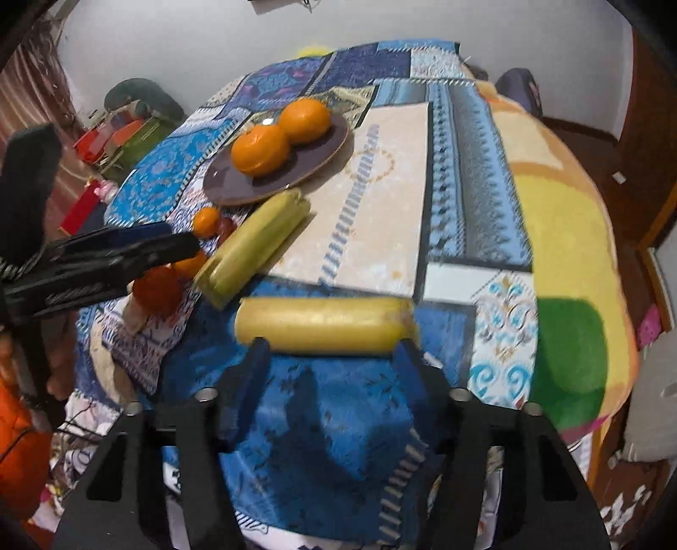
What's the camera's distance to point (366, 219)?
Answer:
212 millimeters.
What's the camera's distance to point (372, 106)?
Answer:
329 millimeters.
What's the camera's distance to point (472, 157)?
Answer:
219 millimeters.
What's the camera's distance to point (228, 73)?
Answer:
1051 millimeters.
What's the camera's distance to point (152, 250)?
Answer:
129 millimeters.
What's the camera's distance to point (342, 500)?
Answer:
106 millimeters.
